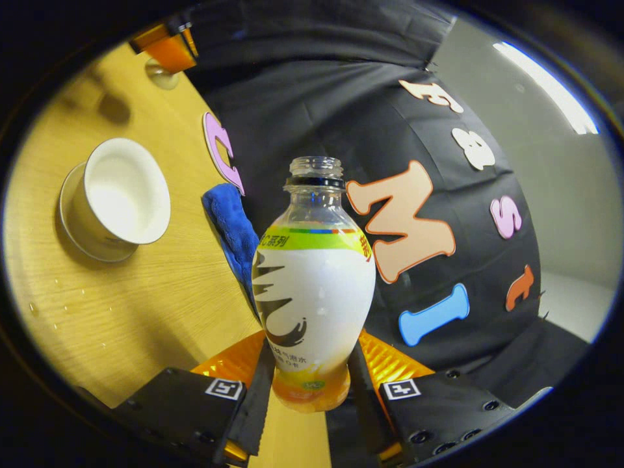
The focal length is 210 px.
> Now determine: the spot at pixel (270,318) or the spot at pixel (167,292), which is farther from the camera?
the spot at pixel (167,292)
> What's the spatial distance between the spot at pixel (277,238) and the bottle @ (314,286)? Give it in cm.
2.6 cm
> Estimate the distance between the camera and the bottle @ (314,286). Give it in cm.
7.5 cm
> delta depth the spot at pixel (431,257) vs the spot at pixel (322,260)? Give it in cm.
53.8 cm
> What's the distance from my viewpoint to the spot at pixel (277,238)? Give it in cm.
8.2 cm
